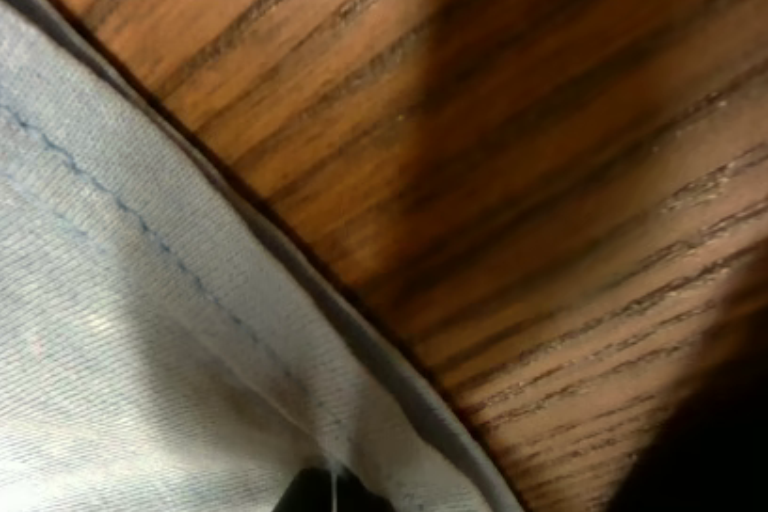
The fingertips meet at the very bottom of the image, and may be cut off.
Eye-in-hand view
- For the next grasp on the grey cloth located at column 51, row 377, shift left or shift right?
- left
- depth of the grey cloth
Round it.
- about 3 inches
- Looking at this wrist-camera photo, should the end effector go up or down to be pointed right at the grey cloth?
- up
